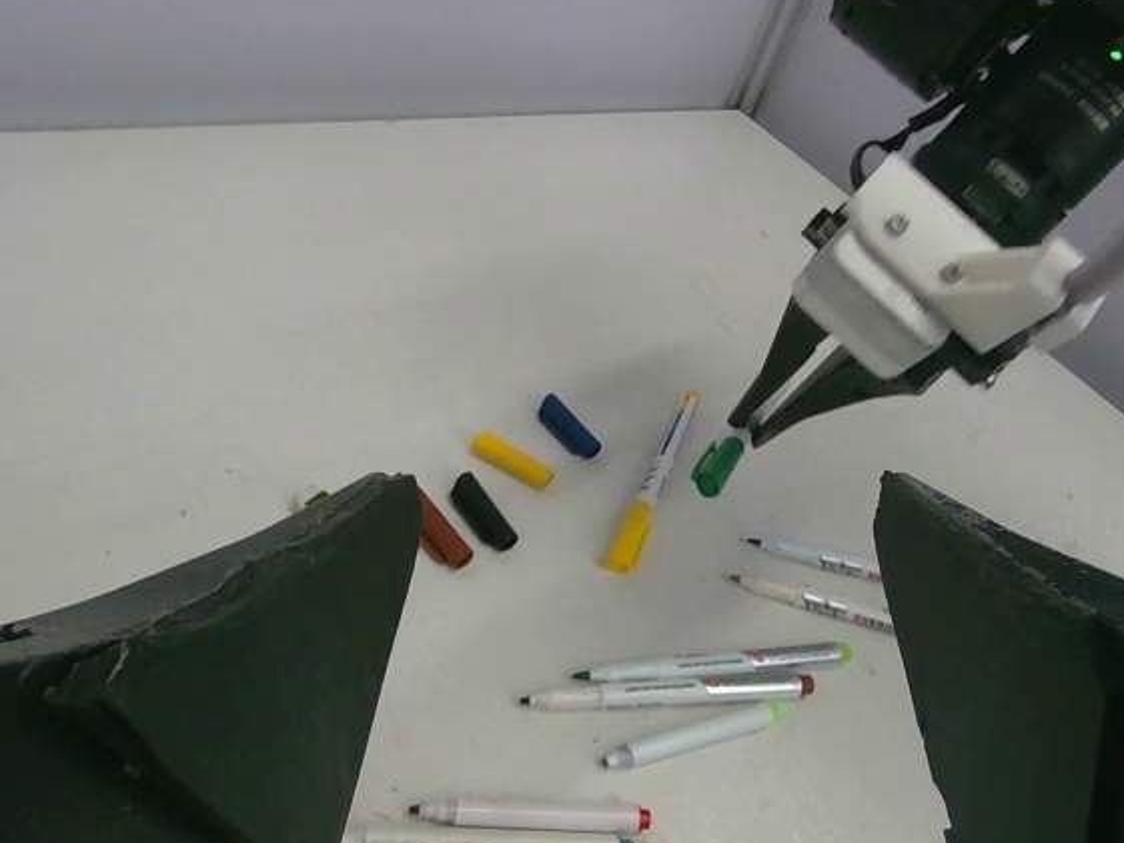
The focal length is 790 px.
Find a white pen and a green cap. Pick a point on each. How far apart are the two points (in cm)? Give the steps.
White pen: at (758, 685), depth: about 34.0 cm
Green cap: at (718, 461), depth: about 33.0 cm
Gap across the image: about 10.0 cm
Depth gap = 34.0 - 33.0 = 1.0 cm
Distance = sqrt(gap across the image^2 + depth gap^2) = sqrt(10.0^2 + 1.0^2) = 10.0 cm
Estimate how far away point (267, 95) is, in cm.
56.5
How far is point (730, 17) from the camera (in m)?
0.79
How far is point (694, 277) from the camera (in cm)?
57.8
